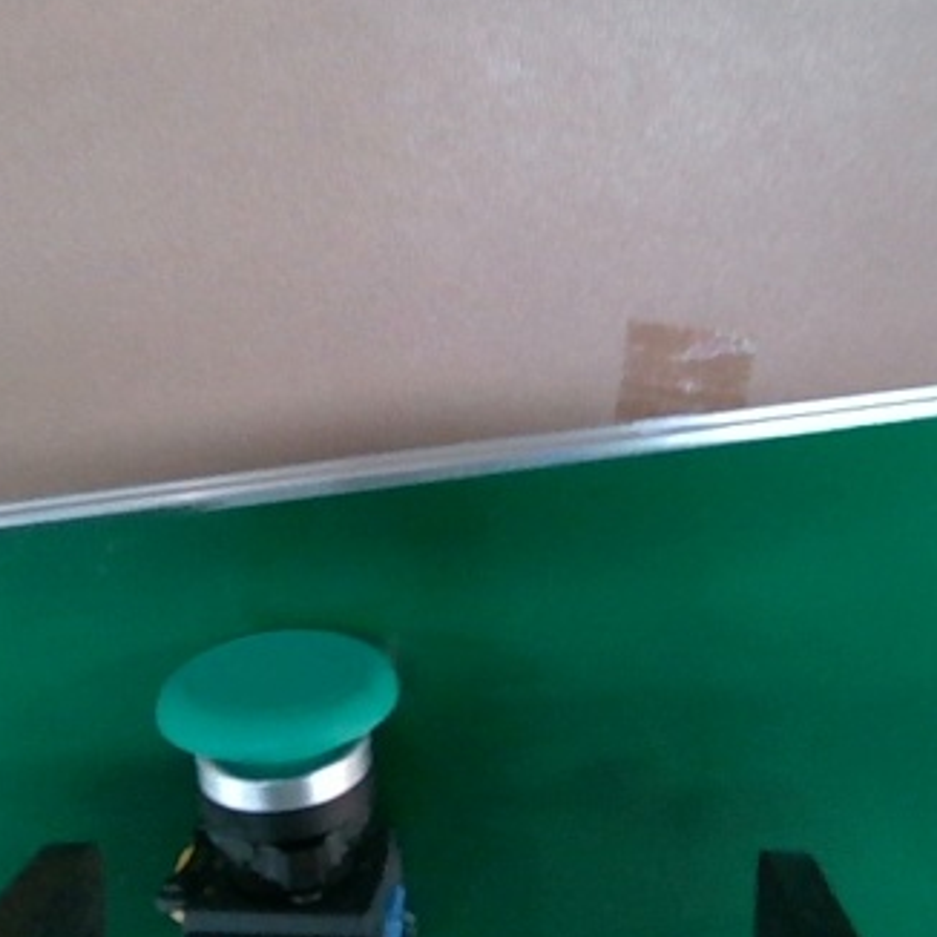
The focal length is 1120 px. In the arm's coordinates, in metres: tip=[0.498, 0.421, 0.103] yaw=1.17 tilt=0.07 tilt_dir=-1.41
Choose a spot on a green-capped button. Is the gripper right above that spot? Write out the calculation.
Green-capped button: at (283, 872)
Where the gripper would land: (463, 774)
Error right in the image ~ -0.027 m
Error up in the image ~ -0.006 m
Image right, in the arm's axes = (cos(yaw), sin(yaw)) = (cos(1.17), sin(1.17)) = (0.390, 0.921)
Image up, in the arm's axes = (-sin(yaw), cos(yaw)) = (-0.921, 0.390)
Move = error right * image right + error up * image up = -0.027 * (0.390, 0.921) + (-0.006) * (-0.921, 0.390) = (-0.005, -0.027) m
Goal = tip + move = (0.498, 0.421) + (-0.005, -0.027) = (0.493, 0.394) m
Length of the move = sqrt((-0.005)**2 + (-0.027)**2) = 0.027 m
Lined up (within 0.02 m)? 0.027 >= 0.02, so no
